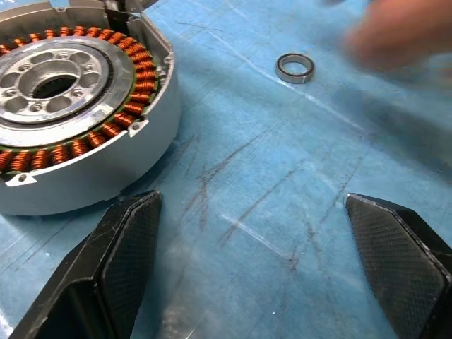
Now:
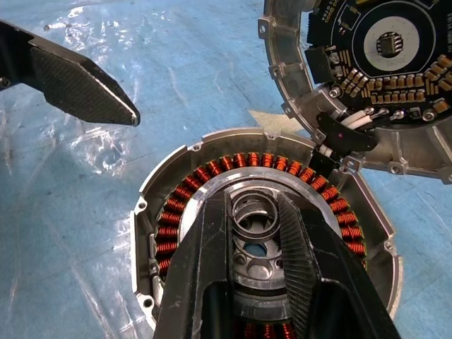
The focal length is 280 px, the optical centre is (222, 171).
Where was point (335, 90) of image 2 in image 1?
out of view
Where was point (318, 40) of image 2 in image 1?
out of view
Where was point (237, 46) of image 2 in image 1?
out of view
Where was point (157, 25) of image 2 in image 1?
out of view
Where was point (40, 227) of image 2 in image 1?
out of view
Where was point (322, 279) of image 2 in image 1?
on the gripper
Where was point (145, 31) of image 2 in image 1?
out of view
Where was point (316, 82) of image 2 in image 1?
out of view
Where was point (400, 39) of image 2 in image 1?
out of view
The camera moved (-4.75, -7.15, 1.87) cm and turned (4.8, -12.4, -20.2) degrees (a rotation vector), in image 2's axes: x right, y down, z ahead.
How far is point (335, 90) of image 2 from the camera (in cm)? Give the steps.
Match in image 1: out of view, so can't triangulate
Depth ≈ 10.2 cm
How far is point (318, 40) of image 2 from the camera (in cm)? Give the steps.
Match in image 1: out of view, so can't triangulate
Depth ≈ 9.8 cm
